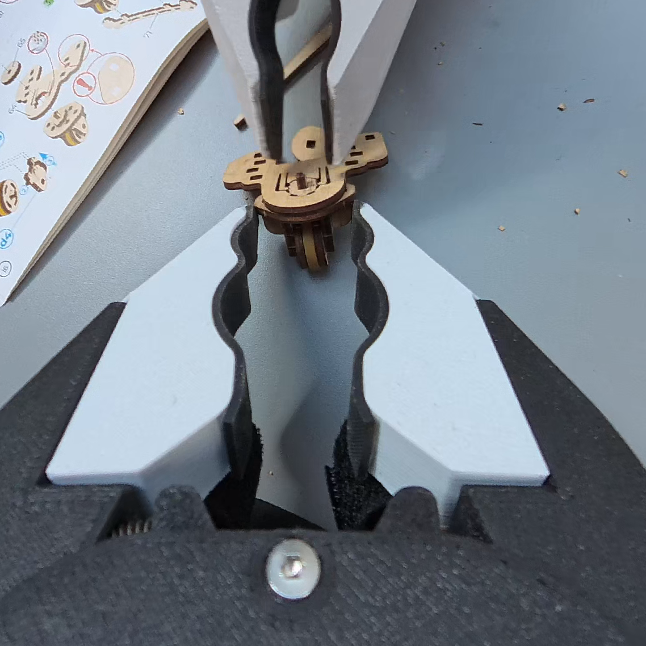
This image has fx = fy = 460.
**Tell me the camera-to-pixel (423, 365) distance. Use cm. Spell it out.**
Eight centimetres.

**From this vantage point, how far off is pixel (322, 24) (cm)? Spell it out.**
Seventeen centimetres.

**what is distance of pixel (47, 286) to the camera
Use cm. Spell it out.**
Seventeen centimetres.

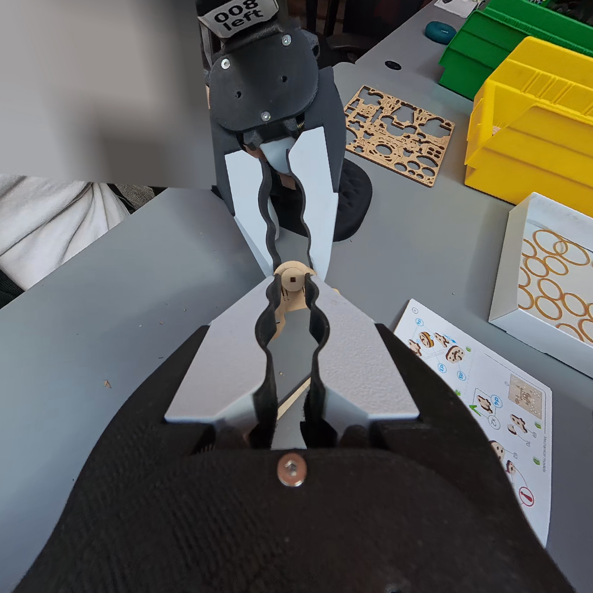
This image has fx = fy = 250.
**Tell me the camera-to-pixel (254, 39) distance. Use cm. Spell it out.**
Fifteen centimetres.

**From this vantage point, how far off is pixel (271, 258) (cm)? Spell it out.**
Seventeen centimetres.

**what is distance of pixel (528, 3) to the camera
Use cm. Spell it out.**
Forty-eight centimetres.

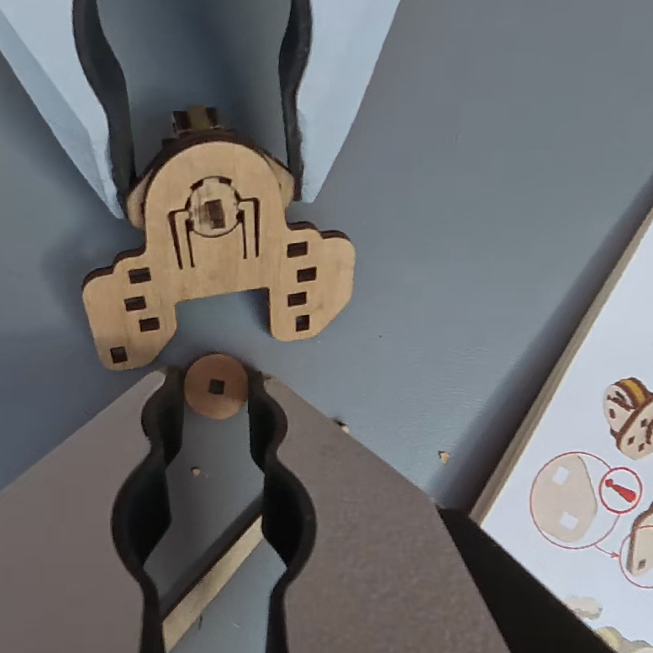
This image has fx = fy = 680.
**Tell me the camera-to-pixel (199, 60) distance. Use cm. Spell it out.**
Sixteen centimetres.

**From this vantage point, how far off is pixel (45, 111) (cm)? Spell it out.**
Twelve centimetres.

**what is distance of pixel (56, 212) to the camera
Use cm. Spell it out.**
Fifteen centimetres.

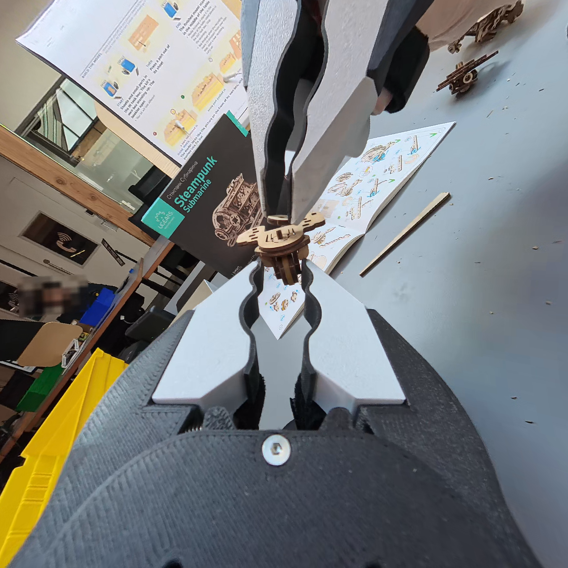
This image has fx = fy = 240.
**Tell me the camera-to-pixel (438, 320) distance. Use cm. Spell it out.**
Seventeen centimetres.

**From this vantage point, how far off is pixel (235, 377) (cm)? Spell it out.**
Seven centimetres.

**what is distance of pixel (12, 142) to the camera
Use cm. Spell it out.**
One hundred eighty-nine centimetres.

